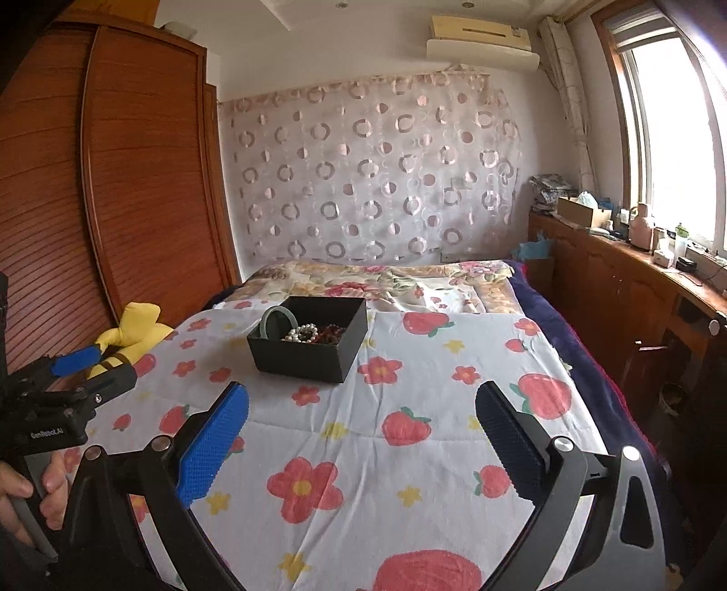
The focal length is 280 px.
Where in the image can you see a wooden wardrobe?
(114, 182)

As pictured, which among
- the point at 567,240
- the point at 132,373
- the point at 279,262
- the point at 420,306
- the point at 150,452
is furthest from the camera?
the point at 279,262

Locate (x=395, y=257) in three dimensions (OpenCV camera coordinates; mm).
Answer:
(267, -395, 2202)

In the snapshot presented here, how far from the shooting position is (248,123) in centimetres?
180.4

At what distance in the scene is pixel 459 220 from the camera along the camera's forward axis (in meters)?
1.99

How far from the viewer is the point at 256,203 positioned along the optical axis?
2.12 metres

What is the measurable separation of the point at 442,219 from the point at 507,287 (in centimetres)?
107.6

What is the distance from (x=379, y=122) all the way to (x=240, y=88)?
1.26 m

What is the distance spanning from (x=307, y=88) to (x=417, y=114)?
873 mm

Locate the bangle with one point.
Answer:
(275,318)

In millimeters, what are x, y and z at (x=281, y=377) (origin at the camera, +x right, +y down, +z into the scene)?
(-106, 92, 350)

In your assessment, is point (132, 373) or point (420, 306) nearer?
point (132, 373)

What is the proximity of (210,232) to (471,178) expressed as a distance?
179.3 cm

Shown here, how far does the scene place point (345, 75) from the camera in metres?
1.59

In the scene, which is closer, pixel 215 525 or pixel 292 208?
pixel 215 525

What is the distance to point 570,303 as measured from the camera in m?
1.39

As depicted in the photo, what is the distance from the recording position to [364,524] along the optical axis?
0.17m

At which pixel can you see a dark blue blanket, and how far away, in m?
(591, 364), 0.618 m

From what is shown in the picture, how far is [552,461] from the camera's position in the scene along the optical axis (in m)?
0.06

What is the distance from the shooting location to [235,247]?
230.0cm
